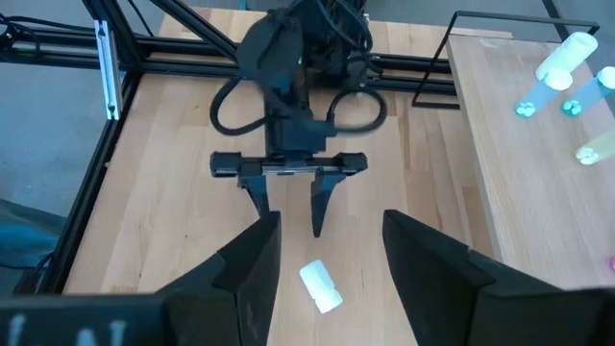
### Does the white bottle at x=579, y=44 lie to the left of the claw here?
No.

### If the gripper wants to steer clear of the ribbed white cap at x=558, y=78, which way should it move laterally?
left

